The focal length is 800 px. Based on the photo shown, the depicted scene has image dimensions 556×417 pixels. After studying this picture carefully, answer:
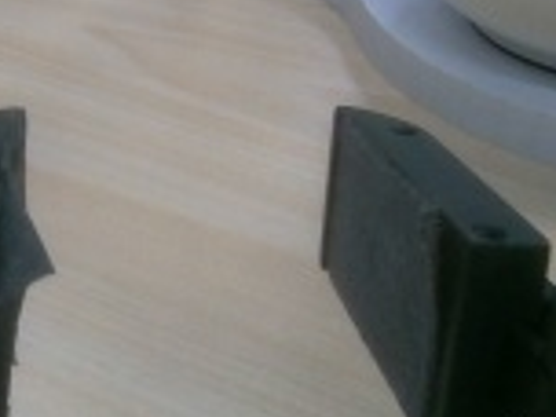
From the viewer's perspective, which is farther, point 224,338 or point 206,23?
point 206,23

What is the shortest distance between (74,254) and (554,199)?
0.119m

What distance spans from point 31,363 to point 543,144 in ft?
0.464

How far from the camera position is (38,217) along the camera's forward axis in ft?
0.666

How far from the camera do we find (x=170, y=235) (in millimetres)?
202

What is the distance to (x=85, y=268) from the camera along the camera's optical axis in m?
0.192

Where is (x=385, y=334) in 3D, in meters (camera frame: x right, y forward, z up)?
(0.011, 0.093, -0.013)

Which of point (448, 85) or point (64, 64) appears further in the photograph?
point (64, 64)

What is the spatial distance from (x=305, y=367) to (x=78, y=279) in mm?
56

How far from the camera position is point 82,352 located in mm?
175

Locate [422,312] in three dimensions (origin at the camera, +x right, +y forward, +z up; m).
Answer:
(0.013, 0.084, -0.010)

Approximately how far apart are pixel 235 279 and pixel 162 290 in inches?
0.69

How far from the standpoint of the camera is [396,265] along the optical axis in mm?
89

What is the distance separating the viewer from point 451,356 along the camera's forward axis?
0.081 metres

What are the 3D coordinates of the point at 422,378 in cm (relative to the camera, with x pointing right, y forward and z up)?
(1.3, 8.5, -1.6)

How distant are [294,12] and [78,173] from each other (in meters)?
0.105

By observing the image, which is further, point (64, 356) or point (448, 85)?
point (448, 85)

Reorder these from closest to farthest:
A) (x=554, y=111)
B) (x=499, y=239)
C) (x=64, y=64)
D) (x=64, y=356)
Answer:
1. (x=499, y=239)
2. (x=64, y=356)
3. (x=554, y=111)
4. (x=64, y=64)

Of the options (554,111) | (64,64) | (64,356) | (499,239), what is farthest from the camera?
(64,64)

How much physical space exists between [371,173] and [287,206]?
4.57 inches

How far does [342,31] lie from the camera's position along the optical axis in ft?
0.887

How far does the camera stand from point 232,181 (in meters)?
0.216

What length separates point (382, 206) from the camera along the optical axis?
0.304 ft
